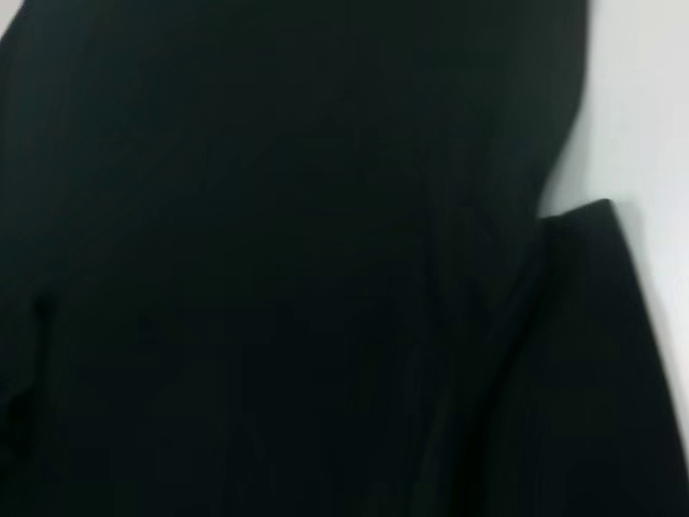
Prompt: Of point 73,183 and point 148,282, is the latter farther from the camera?
Response: no

Prompt: Tell me the distance from the viewpoint to point 665,490. In mm, please. A rough figure will do. Spell it out.
Response: two hundred eight millimetres

Prompt: Distance between point 73,183 and point 665,490 please
In mm, please. A rough figure will do. Spell it out.
Response: four hundred six millimetres

